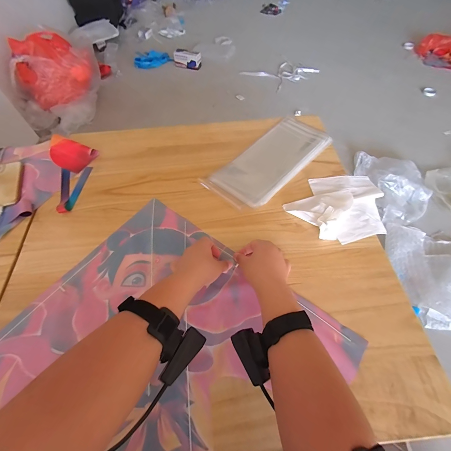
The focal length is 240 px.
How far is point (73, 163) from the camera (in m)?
0.620
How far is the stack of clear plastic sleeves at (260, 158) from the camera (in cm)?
64.5
